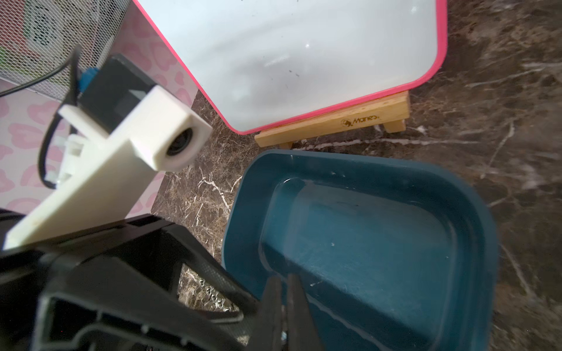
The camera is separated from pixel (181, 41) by 9.6 inches.
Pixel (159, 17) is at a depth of 9.1 inches.
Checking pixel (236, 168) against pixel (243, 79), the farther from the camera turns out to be pixel (236, 168).
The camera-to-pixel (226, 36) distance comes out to 8.5 inches.
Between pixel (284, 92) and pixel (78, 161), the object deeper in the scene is pixel (284, 92).
